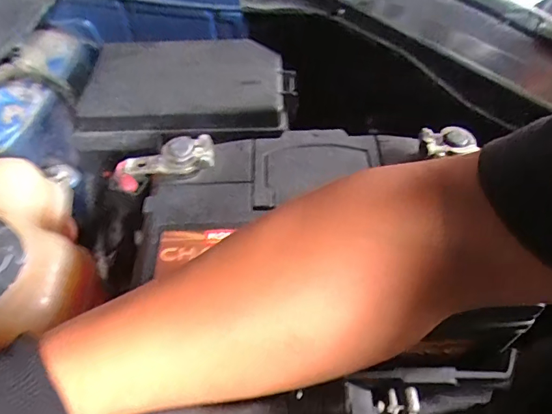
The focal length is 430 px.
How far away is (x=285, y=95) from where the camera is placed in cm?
43.0

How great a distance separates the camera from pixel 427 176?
21.3 cm

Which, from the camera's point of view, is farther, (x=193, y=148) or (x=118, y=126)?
(x=118, y=126)

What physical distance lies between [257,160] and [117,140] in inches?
6.90

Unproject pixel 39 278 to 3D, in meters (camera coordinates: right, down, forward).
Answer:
(-0.164, 0.049, 0.295)

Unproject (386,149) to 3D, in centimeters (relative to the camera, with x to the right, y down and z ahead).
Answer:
(8.9, -4.6, 34.3)

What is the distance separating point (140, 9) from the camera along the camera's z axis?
520mm

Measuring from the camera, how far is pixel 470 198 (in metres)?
0.199

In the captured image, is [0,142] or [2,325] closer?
[2,325]

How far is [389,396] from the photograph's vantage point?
0.297m

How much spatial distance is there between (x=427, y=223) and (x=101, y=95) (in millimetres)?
357

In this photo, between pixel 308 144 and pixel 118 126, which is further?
pixel 118 126

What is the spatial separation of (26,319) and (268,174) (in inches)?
7.73

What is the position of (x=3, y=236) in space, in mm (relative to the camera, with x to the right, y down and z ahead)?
(-182, 20, 285)

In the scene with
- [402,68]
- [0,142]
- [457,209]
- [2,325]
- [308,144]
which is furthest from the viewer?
[402,68]

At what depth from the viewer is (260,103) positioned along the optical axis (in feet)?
1.394

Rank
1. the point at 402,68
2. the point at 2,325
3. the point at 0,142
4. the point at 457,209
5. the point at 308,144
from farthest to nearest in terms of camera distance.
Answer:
the point at 402,68 > the point at 0,142 > the point at 308,144 > the point at 2,325 > the point at 457,209

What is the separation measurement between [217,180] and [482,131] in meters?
0.289

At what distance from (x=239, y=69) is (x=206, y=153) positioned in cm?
17.7

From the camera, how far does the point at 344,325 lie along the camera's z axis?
19.7 centimetres

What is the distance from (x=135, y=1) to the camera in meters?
0.511

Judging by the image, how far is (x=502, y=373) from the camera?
0.295 metres

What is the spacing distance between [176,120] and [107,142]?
7.5 centimetres
